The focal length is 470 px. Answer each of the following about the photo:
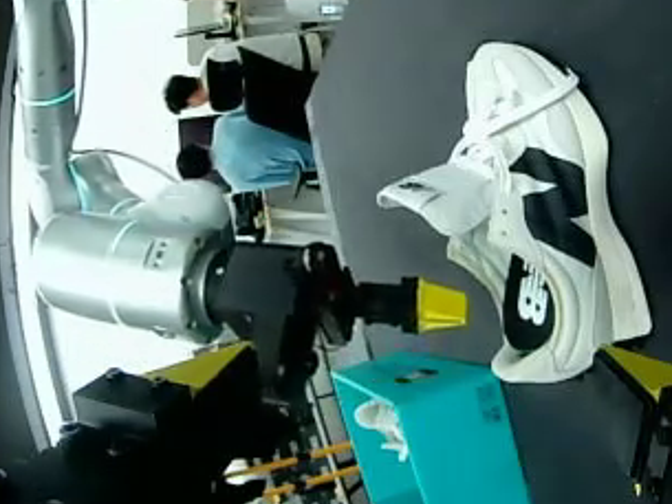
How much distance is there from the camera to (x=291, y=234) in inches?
135.09

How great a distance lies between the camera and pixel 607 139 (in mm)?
300

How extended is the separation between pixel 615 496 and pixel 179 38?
3.927m

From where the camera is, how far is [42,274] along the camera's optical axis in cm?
37.0

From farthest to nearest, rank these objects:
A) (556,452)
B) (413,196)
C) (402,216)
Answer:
(402,216)
(556,452)
(413,196)

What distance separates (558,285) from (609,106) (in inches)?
5.68

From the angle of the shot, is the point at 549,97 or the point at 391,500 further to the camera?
the point at 391,500

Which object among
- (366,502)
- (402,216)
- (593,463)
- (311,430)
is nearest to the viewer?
(593,463)

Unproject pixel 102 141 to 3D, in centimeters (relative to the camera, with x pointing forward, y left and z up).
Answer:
(319.8, 182.9, 75.4)

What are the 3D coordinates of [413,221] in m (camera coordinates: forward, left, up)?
(0.701, -0.117, 0.046)

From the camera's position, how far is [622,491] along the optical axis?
0.356m

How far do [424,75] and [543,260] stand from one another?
36.1 cm

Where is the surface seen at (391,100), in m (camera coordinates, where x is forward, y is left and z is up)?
(0.686, -0.082, 0.233)

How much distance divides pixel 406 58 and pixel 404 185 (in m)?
0.374

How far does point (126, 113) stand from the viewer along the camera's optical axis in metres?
3.260

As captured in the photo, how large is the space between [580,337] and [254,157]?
7.327 feet

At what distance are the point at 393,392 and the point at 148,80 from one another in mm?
3497

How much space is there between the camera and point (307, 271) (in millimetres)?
327

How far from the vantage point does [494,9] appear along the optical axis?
1.309 feet

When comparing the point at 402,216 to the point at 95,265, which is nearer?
the point at 95,265

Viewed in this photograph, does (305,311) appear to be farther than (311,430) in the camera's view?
No

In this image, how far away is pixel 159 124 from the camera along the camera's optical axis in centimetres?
331.0

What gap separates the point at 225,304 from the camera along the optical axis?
1.108 feet
